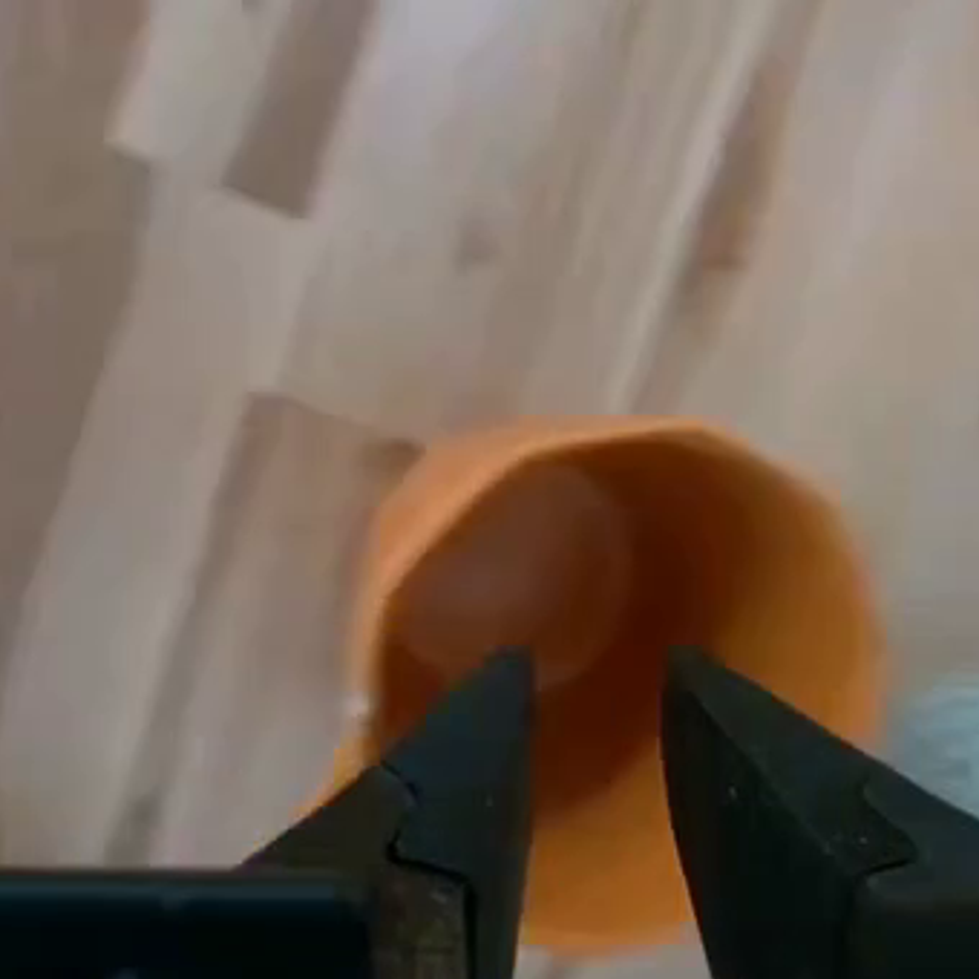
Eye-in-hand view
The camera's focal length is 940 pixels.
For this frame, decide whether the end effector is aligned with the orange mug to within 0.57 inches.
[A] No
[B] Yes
A
